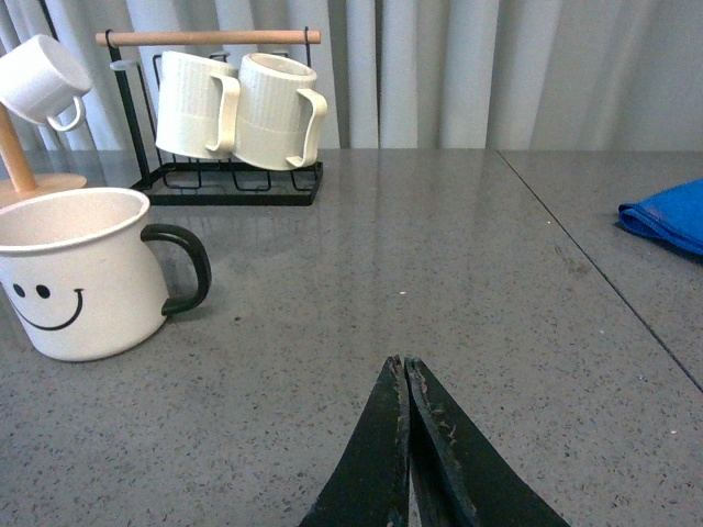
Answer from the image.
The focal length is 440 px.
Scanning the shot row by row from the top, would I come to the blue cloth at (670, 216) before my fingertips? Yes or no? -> yes
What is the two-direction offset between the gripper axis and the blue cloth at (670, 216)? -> 29.4 centimetres to the right; 9.4 centimetres down
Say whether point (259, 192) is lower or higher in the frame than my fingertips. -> higher
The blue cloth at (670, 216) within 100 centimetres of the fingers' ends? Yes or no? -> yes
